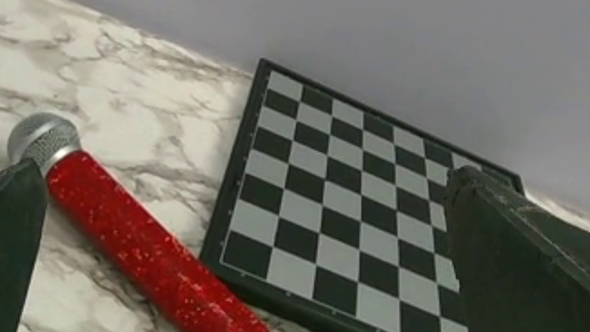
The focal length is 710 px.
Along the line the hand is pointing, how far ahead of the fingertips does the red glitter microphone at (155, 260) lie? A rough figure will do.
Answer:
13 cm.
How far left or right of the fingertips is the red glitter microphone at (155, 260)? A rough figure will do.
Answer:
Left 7 cm.
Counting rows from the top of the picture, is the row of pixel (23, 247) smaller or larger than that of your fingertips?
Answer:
Larger.
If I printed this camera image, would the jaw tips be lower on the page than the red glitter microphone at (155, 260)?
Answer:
No.
